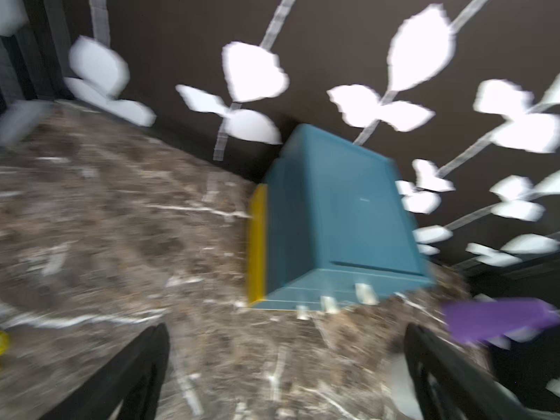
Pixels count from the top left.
What is the forward (approach-axis) distance from the jaw tips to the yellow strip seen at [258, 203]? Round it.
Approx. 14 inches.

On which side, left or right, of the fingers is the yellow strip seen at [258, 203]?
Should be left.

